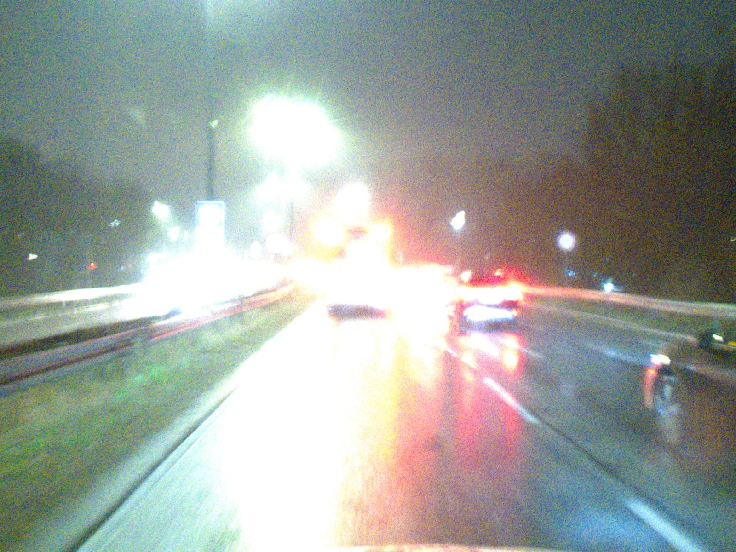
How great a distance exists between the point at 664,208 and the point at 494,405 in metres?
26.8

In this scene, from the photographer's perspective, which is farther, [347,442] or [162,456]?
[347,442]

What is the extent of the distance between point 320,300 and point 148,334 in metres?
16.9

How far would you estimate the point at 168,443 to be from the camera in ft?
22.8

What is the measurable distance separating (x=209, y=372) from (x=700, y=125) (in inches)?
1193

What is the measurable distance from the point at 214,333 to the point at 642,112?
5103 centimetres

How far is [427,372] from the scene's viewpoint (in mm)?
11750

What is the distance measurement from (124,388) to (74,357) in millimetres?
1290

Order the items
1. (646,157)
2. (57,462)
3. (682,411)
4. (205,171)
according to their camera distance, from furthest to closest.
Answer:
(646,157)
(205,171)
(682,411)
(57,462)

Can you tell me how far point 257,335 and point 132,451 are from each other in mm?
11661

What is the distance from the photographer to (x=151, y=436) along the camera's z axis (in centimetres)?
703

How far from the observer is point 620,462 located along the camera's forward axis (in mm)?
6318

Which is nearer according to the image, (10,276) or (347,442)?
(347,442)

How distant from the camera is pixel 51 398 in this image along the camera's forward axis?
7454 mm

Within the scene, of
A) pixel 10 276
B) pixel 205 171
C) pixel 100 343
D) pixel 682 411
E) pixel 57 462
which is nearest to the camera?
pixel 57 462

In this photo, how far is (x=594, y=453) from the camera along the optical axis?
6593 millimetres

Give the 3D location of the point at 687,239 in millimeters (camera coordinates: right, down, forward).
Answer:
(13254, -1441, 30543)

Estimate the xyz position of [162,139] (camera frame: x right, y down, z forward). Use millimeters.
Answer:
(-4643, -2940, 16904)

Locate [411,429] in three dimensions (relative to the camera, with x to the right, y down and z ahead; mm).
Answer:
(439, 1479, 7517)

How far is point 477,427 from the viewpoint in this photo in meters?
7.66

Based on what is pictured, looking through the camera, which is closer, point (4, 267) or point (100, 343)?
point (100, 343)

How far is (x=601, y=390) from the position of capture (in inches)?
395

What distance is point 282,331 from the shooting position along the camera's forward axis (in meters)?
19.5
